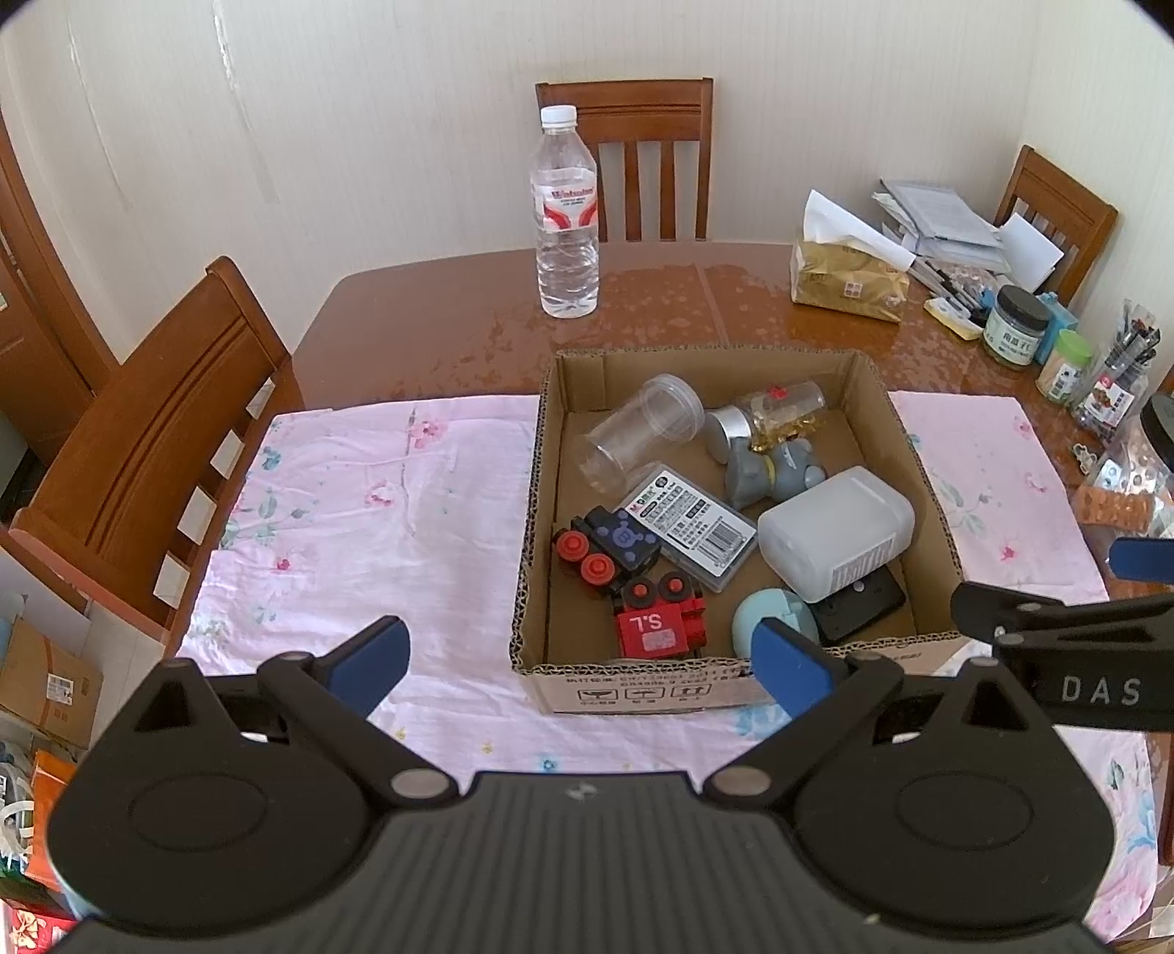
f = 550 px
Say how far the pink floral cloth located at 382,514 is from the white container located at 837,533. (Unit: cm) 31.9 cm
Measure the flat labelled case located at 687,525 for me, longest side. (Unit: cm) 8.7 cm
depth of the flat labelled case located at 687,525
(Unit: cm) 34.3 cm
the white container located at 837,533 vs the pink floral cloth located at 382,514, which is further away the pink floral cloth
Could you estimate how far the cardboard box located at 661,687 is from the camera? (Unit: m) 0.257 m
